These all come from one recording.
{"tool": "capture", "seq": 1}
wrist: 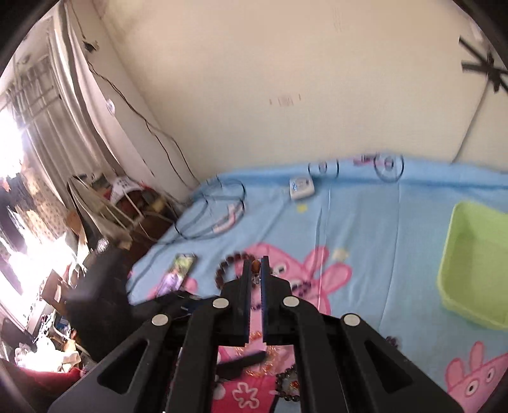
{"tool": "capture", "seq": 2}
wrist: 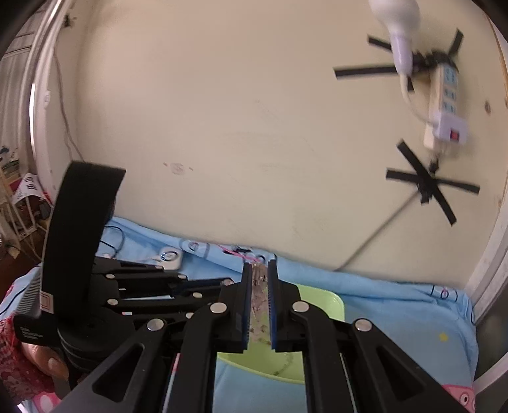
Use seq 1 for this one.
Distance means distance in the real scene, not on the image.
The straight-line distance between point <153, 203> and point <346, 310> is 817 mm.
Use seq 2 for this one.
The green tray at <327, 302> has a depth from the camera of 296 mm.
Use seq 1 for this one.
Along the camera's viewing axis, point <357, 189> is 376 mm out.
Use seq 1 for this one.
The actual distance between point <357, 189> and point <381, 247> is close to 161 mm.
